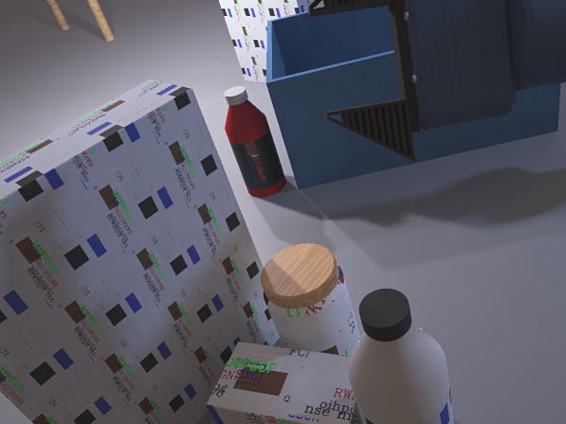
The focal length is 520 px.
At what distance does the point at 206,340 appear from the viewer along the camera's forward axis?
480 millimetres

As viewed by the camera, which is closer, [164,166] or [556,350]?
[164,166]

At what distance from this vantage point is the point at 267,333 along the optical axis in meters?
0.539

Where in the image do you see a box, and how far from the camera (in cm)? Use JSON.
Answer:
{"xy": [284, 394], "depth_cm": 41.5}

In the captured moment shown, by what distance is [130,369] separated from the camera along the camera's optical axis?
0.431 m

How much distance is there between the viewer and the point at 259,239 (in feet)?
2.287

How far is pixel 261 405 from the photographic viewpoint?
413mm

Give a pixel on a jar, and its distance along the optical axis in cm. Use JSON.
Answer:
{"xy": [310, 300], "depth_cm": 41.8}

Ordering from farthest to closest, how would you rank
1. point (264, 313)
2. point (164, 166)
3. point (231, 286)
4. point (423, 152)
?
point (423, 152) → point (264, 313) → point (231, 286) → point (164, 166)

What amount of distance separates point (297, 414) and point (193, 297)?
0.431 feet

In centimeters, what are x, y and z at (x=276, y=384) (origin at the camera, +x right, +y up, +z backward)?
(-0.5, -13.9, -42.5)

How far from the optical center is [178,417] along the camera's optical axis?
1.587 feet

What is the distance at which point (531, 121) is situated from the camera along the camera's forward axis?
70.3 cm

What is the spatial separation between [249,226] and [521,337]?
38.0 cm

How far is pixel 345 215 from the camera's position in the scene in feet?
2.263

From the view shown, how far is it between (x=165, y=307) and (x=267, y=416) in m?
0.120

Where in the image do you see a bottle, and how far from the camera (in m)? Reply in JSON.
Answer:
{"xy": [398, 372], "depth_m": 0.309}

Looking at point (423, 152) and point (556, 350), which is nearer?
point (556, 350)

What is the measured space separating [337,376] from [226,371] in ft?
0.322

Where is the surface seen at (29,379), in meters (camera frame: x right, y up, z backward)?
(-0.172, -0.114, -0.374)
